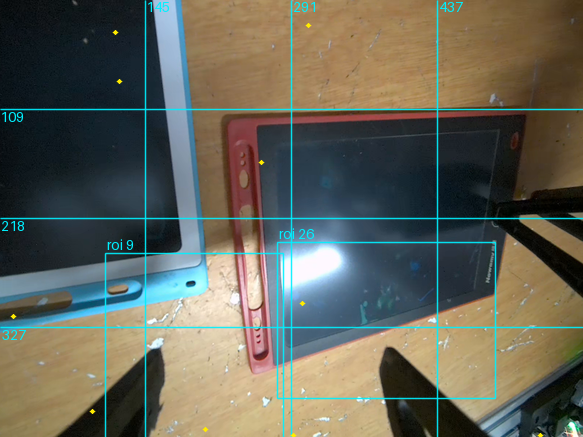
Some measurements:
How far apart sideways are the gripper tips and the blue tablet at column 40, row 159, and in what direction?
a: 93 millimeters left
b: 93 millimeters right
a
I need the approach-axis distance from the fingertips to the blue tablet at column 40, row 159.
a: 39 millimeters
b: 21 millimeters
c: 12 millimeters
a
